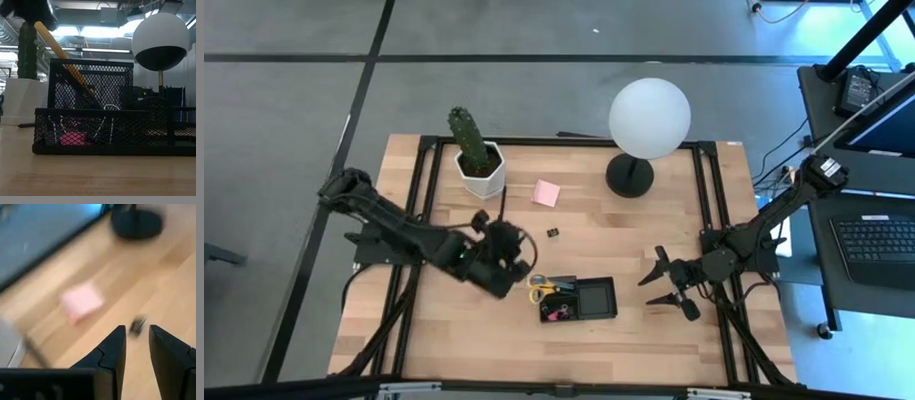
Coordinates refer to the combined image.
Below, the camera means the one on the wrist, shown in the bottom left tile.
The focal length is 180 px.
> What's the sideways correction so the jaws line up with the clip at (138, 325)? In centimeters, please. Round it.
3 cm right
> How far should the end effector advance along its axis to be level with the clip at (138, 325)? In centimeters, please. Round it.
20 cm
